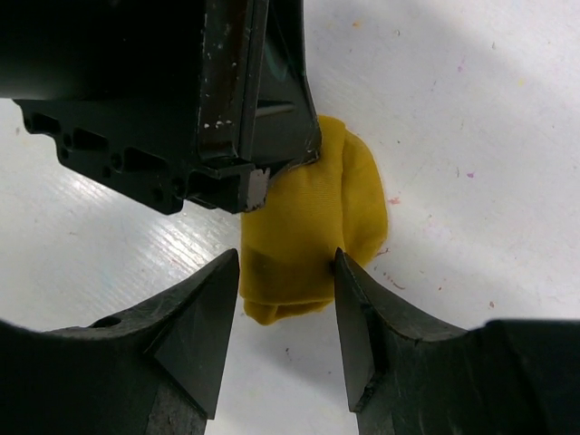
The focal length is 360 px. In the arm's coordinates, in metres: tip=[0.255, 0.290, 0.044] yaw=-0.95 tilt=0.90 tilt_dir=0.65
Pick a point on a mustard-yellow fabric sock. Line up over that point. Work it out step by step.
Mustard-yellow fabric sock: at (324, 206)
Where the gripper would land: (286, 258)
Error right in the image ≈ 0.017 m
Error up in the image ≈ 0.024 m
Image right, in the arm's axes = (cos(yaw), sin(yaw)) = (cos(-0.95), sin(-0.95)) = (0.582, -0.813)
Image up, in the arm's axes = (-sin(yaw), cos(yaw)) = (0.813, 0.582)
Move = error right × image right + error up × image up = 0.017 × (0.582, -0.813) + 0.024 × (0.813, 0.582) = (0.029, 0.000) m
Goal = tip + move = (0.255, 0.290) + (0.029, 0.000) = (0.284, 0.290) m
Distance to move = √(0.029² + 0.000²) = 0.029 m
Already lined up (within 0.02 m)? 0.029 ≥ 0.02, so no
